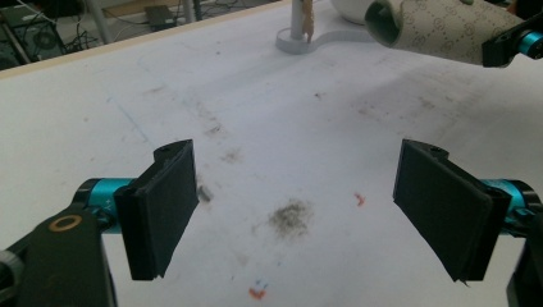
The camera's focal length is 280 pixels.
deeper object, point (37, 18) vs point (127, 173) = Point (37, 18).
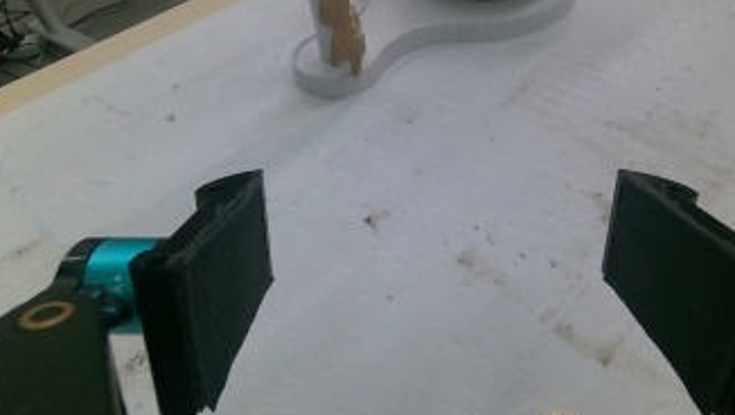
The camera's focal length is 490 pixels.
deeper object, point (129, 21) vs point (91, 66) = Point (129, 21).
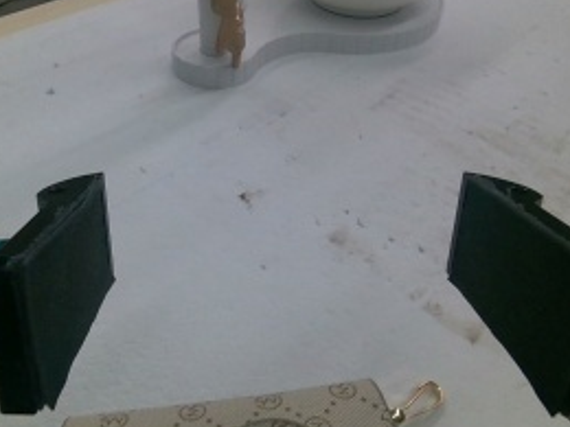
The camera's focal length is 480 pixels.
deeper object, point (525, 55) vs point (557, 252) = Point (525, 55).
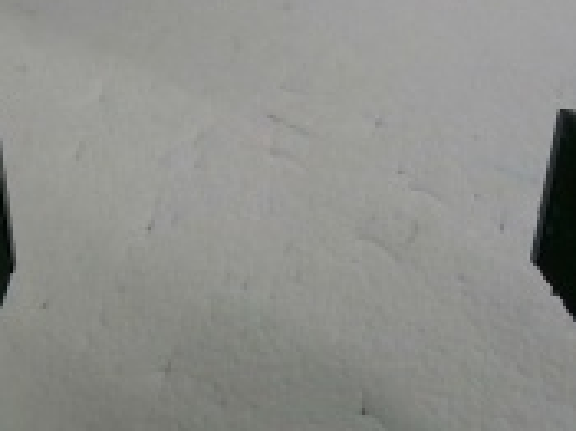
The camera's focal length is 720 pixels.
deeper object, point (274, 64) vs point (475, 383) = Point (274, 64).
